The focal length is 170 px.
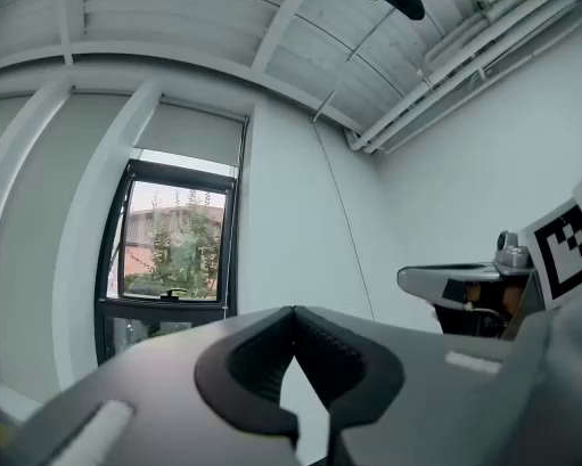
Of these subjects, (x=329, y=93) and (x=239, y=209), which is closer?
(x=239, y=209)

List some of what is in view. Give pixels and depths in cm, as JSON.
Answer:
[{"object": "blind", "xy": [194, 130], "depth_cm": 104.7}]

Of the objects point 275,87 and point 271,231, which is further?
point 275,87

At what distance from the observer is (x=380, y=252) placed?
4.415 ft

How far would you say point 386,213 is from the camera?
5.285 feet

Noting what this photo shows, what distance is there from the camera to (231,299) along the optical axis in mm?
915

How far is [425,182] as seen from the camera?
1.375m

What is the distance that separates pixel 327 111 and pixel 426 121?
1.013m

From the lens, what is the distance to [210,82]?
97.5cm

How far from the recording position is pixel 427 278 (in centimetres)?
14.2

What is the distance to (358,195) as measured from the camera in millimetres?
1434

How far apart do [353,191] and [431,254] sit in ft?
3.049

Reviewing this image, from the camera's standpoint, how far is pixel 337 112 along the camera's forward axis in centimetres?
138.7

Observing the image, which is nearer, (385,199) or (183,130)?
(183,130)

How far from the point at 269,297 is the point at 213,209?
29.85 inches

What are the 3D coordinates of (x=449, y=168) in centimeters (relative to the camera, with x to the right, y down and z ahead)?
(143.1, -57.1, 116.0)

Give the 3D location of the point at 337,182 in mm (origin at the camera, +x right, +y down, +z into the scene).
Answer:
(378, -406, 1332)

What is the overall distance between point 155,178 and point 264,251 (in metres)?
0.871
